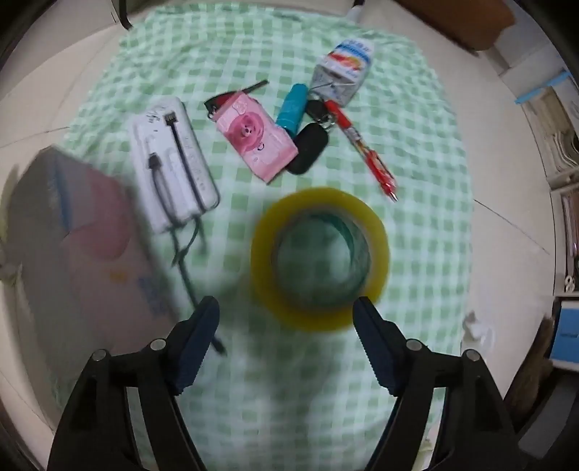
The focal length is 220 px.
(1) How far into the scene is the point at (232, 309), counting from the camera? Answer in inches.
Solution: 4.9in.
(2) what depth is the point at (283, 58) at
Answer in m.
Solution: 0.139m.
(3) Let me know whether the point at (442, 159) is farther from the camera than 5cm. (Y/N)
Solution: Y.
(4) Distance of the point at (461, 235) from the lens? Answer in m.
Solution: 0.131m.
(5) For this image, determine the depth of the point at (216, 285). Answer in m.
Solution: 0.126m.
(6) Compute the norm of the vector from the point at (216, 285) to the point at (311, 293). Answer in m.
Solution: 0.056m.
